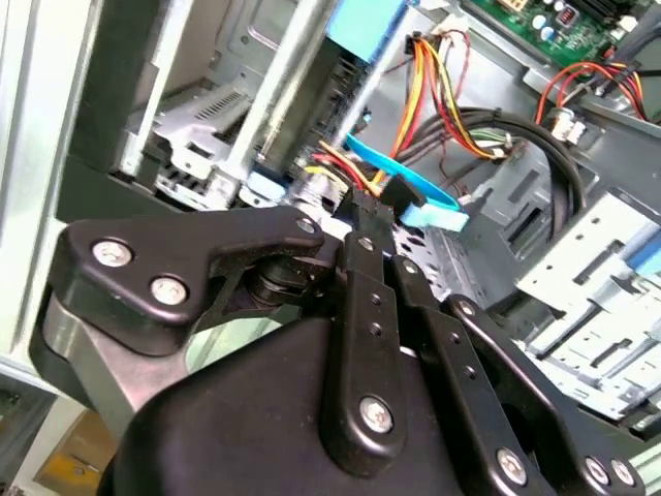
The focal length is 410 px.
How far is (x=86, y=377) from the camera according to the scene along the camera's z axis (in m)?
0.068

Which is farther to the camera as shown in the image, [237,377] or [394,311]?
[394,311]

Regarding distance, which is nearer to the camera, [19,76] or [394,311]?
[394,311]

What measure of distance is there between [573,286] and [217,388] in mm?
205

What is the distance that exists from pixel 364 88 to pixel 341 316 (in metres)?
0.129

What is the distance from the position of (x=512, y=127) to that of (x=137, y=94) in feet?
0.726

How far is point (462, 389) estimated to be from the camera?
78 millimetres

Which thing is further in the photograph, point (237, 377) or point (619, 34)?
point (619, 34)

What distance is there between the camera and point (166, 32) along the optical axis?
15.7 cm

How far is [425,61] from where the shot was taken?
0.251 m

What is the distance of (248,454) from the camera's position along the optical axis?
5.5cm

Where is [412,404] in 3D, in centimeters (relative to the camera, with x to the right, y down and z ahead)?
(1.6, 3.1, 7.9)

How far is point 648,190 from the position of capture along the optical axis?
206 millimetres

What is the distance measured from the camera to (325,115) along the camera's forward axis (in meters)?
0.183

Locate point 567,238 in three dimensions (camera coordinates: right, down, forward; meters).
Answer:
(0.115, -0.004, 0.196)

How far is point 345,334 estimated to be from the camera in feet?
0.255

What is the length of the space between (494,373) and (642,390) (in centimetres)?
20.2

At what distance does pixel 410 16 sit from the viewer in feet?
0.549

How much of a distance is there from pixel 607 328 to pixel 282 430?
22.6 centimetres

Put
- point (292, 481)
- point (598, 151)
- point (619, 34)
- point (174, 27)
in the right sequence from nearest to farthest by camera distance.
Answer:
point (292, 481) → point (174, 27) → point (598, 151) → point (619, 34)

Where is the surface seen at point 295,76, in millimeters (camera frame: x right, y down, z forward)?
(-14, -73, 177)

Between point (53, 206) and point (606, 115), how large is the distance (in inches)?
18.19

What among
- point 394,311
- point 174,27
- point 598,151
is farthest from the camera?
point 598,151
